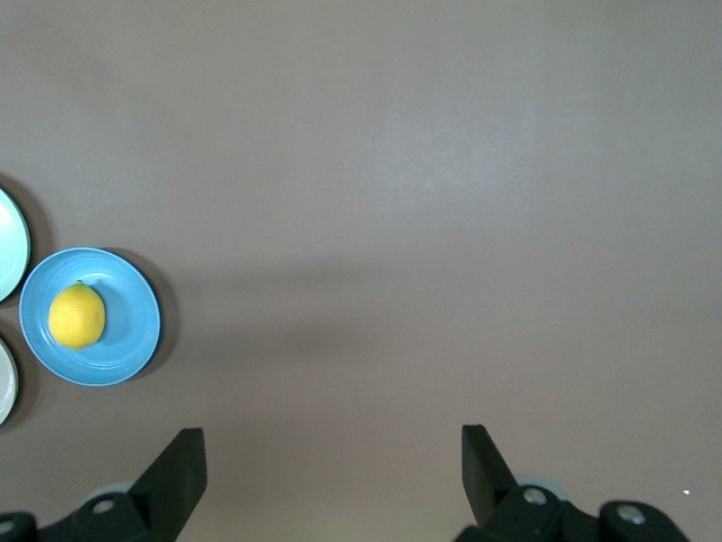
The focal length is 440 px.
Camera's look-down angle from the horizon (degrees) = 81
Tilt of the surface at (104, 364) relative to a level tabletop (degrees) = 16
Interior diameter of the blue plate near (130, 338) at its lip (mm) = 184
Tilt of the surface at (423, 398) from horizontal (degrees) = 0
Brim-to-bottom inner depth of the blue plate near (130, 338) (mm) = 14
